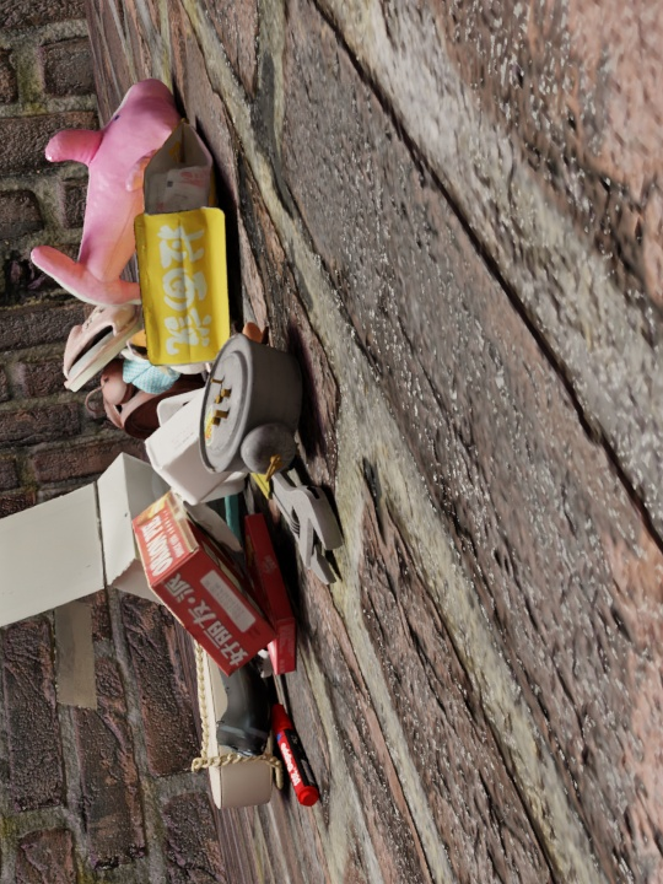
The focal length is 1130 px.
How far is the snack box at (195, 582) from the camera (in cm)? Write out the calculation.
Opposite edges: (139, 513), (256, 656)
Physical size ~ 17.6 cm
Size in the image = sqrt((256 - 139)**2 + (656 - 513)**2) = 185 px
Depth = focal length * physical size / size in the image = 1130 * 17.6 / 185 = 107.5 cm
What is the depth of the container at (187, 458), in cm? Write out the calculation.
Opposite edges: (165, 399), (215, 499)
Physical size ~ 12.2 cm
Size in the image = sqrt((215 - 165)**2 + (499 - 399)**2) = 112 px
Depth = focal length * physical size / size in the image = 1130 * 12.2 / 112 = 123.1 cm
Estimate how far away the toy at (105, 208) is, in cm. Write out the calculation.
Opposite edges: (144, 79), (93, 305)
Physical size ~ 25.5 cm
Size in the image = sqrt((144 - 93)**2 + (305 - 79)**2) = 232 px
Depth = focal length * physical size / size in the image = 1130 * 25.5 / 232 = 124.2 cm
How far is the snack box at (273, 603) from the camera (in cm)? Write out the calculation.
Opposite edges: (255, 512), (290, 672)
Physical size ~ 15.9 cm
Size in the image = sqrt((290 - 255)**2 + (672 - 512)**2) = 164 px
Depth = focal length * physical size / size in the image = 1130 * 15.9 / 164 = 109.6 cm
